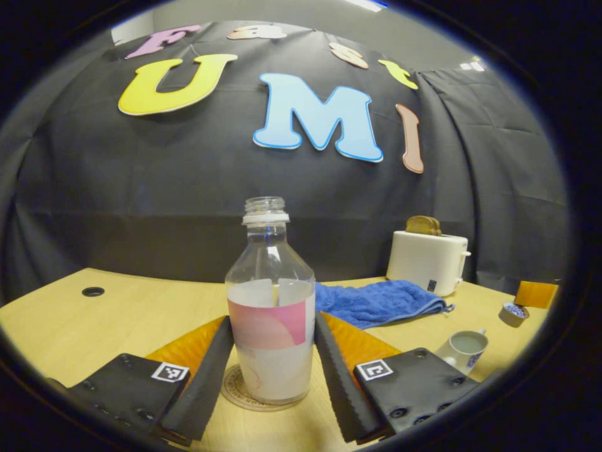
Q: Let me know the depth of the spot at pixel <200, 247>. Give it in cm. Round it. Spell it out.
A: forty-two centimetres
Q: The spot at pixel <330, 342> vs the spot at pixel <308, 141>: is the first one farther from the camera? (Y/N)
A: N
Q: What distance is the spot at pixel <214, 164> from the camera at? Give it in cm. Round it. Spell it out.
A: forty-two centimetres
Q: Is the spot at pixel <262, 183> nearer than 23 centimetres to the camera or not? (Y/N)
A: N
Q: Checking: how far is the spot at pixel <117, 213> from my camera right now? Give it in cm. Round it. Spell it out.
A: thirty-four centimetres
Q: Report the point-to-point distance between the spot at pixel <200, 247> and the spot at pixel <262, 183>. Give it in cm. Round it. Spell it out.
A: twenty-three centimetres
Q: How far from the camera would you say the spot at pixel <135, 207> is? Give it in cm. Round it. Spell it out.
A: thirty-five centimetres
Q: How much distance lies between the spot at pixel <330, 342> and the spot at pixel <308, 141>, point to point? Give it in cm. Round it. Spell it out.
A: fifty-one centimetres
